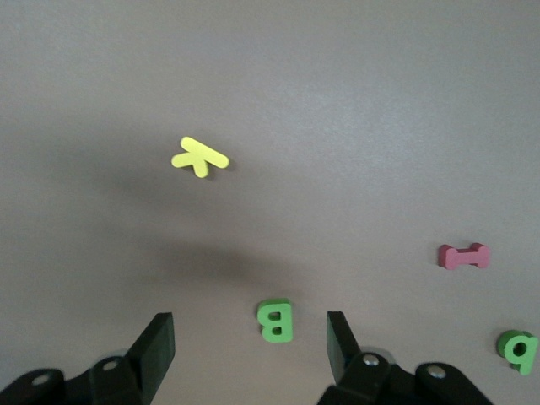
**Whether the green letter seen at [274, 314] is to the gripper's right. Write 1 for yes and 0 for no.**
1

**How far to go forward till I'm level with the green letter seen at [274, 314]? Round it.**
Roughly 7 cm.

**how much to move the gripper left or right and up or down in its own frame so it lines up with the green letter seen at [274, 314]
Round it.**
Right by 1 cm, down by 3 cm.

